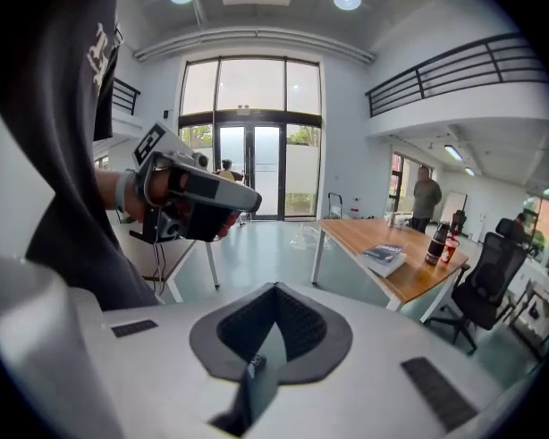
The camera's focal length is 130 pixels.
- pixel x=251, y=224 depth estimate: 3.25 m
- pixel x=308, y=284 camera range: 1.43 m
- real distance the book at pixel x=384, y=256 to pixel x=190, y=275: 1.90 m
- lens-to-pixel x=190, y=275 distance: 1.44 m
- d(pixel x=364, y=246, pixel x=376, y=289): 1.03 m
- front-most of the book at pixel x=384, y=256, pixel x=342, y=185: the book at pixel x=384, y=256
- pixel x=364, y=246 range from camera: 0.76 m
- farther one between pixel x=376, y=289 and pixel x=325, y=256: pixel x=325, y=256
